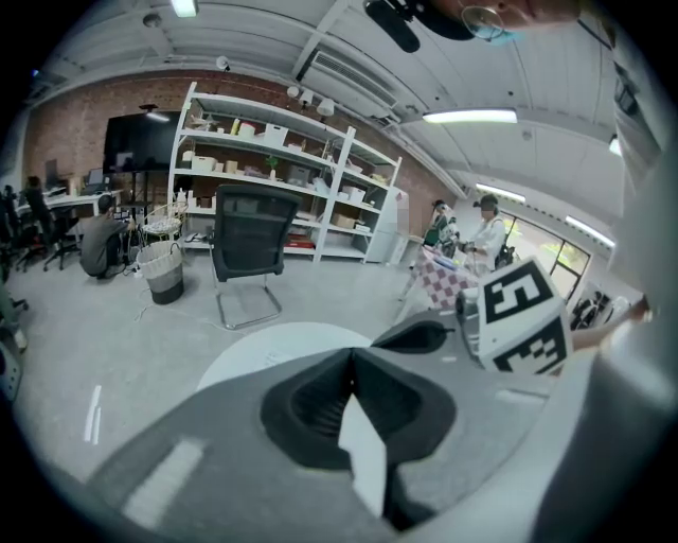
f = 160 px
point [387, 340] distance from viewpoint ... 7in
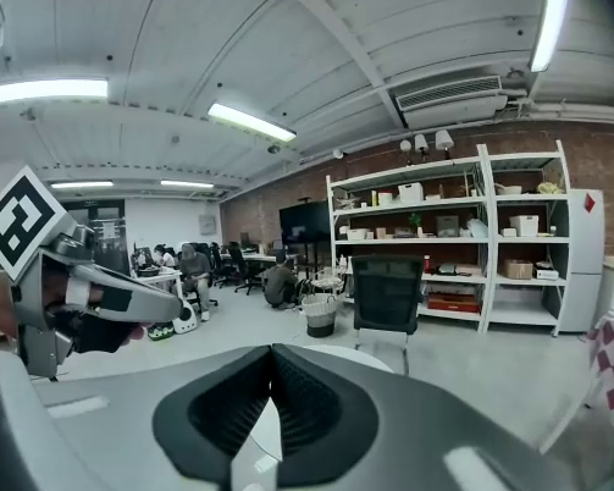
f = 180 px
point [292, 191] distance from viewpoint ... 145in
